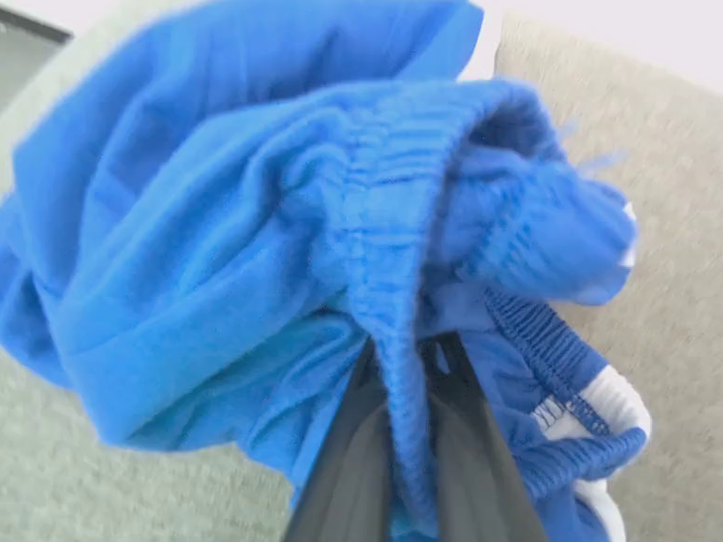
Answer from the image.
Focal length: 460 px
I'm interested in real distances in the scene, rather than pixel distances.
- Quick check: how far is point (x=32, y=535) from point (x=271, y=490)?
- 7 centimetres
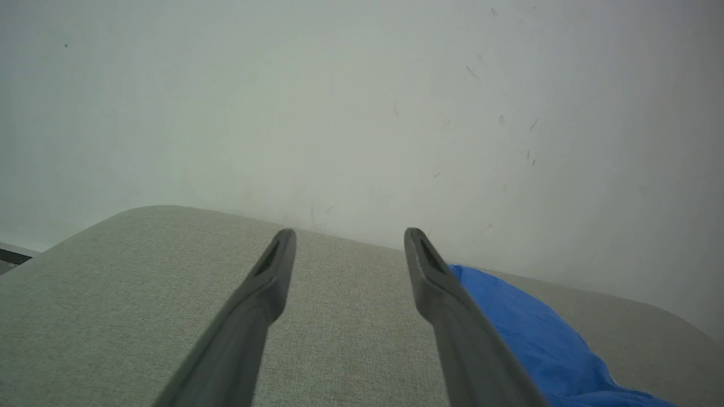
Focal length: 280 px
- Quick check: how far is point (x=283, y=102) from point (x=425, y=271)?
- 52 centimetres
